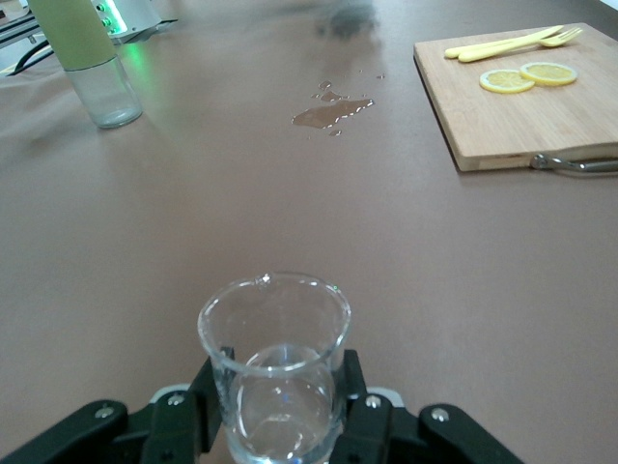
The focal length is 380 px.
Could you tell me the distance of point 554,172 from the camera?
0.321 m

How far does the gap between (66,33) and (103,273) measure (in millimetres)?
334

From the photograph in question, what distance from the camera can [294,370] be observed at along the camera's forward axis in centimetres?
11.9

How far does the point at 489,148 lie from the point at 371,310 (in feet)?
0.643

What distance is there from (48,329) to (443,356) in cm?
27.5

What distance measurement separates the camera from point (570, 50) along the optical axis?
46.2 cm

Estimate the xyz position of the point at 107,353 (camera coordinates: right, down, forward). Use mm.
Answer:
(-137, 80, 249)

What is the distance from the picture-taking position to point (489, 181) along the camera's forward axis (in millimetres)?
324

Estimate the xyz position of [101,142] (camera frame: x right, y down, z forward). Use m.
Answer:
(-0.282, -0.123, 0.499)

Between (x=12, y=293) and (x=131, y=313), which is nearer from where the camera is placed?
(x=131, y=313)

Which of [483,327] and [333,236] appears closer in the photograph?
[483,327]

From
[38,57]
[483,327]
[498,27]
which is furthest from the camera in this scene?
[38,57]

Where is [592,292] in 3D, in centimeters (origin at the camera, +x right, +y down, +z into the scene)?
(17.5, 3.7, 23.1)

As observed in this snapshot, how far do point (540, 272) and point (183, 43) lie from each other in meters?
0.848

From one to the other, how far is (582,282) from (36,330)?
38.0 centimetres

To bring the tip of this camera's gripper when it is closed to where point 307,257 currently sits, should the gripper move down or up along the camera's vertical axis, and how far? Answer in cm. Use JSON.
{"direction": "up", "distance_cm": 4.1}

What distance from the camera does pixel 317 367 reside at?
0.409ft

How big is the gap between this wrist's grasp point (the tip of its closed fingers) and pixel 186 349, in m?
0.106

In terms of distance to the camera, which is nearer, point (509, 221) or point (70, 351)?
point (70, 351)

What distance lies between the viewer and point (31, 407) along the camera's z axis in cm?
22.7

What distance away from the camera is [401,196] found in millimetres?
326

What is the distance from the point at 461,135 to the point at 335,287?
206mm

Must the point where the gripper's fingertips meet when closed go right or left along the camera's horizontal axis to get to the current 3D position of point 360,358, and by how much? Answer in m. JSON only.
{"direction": "right", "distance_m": 0.040}

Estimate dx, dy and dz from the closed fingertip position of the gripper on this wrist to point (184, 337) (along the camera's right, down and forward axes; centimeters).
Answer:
(-7.4, 1.0, 8.5)

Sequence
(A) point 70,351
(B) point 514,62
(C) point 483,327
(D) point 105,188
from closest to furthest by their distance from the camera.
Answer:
1. (C) point 483,327
2. (A) point 70,351
3. (D) point 105,188
4. (B) point 514,62

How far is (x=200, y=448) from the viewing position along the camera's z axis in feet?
0.395

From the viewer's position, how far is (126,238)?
1.109 ft
